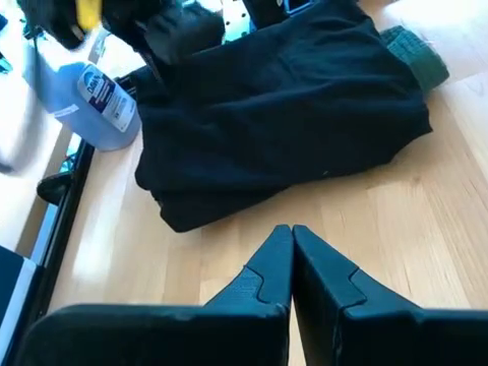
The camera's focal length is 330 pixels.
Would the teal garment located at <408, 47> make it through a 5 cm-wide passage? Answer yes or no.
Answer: Yes
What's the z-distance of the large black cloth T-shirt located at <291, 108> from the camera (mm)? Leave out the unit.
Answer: 310
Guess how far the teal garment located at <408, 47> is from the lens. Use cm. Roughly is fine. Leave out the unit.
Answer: 32
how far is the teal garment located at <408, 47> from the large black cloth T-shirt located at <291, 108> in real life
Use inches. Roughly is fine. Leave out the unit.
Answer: 5
